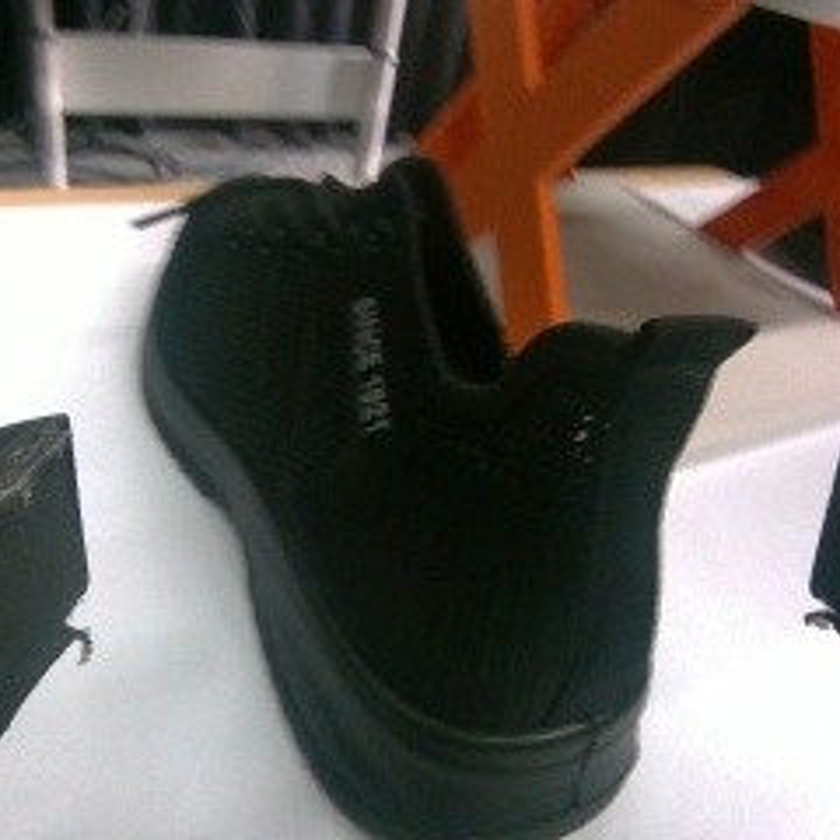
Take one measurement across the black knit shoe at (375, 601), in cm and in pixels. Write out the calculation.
True size: about 13.0 cm
Edge pixels: (325, 785), (468, 262)
Apparent size = sqrt((468 - 325)^2 + (785 - 262)^2) = 542 px
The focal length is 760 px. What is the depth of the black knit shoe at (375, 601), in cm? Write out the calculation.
Depth = focal length * true size / apparent size = 760 * 13.0 / 542 = 18.2 cm
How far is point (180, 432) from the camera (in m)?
0.25
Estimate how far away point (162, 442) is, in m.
0.26
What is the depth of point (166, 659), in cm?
19.9
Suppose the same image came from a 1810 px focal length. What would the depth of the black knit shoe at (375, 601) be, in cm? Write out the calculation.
Depth = focal length * true size / apparent size = 1810 * 13.0 / 542 = 43.4 cm
